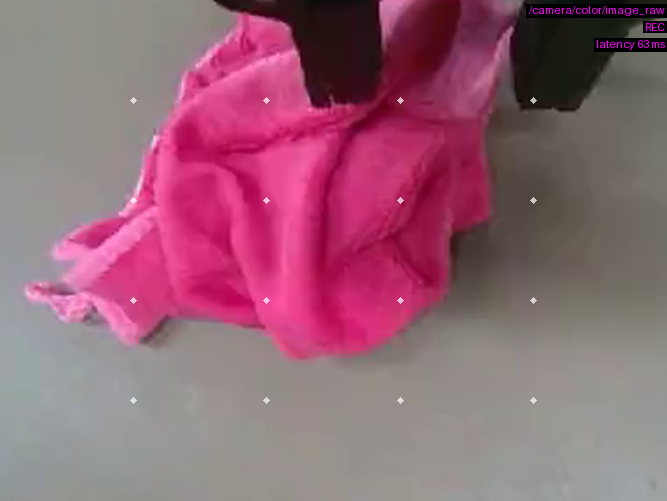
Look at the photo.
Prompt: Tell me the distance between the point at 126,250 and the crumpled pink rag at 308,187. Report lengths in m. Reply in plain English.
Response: Around 0.065 m.

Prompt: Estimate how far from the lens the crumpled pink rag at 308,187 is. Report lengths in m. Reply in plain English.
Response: The camera is 0.175 m from the crumpled pink rag at 308,187.

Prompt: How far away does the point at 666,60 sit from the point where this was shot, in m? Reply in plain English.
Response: 0.191 m.

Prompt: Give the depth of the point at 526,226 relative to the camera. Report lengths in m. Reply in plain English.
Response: Roughly 0.193 m from the viewpoint.

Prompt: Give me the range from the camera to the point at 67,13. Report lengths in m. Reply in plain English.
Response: Roughly 0.277 m.

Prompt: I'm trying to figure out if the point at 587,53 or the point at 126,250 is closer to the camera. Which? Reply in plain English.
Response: The nearer one is the point at 587,53.

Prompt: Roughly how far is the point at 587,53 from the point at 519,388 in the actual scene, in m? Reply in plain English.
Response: I get 0.101 m.

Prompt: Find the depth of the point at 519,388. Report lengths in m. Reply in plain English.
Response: It's roughly 0.182 m from the lens.

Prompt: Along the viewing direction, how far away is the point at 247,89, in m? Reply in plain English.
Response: The point at 247,89 sits about 0.185 m away.

